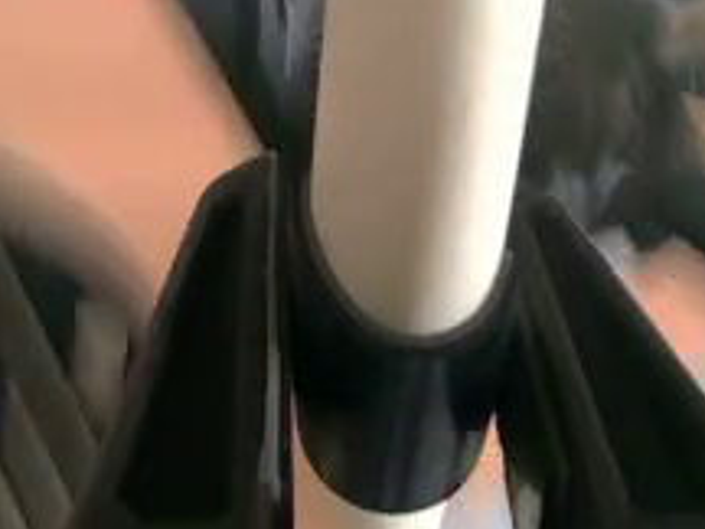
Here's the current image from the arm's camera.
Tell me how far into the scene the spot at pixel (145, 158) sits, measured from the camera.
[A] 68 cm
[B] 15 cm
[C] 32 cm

A

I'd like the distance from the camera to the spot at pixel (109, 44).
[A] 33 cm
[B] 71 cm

B

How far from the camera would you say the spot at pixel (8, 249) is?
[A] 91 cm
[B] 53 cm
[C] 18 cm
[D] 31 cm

D

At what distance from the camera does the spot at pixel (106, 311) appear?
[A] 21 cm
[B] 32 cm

B

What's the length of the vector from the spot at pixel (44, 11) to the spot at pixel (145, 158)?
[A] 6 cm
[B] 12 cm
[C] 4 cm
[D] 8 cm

B

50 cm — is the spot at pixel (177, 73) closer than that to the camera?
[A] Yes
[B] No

B

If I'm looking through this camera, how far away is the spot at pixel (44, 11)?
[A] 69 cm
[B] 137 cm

A

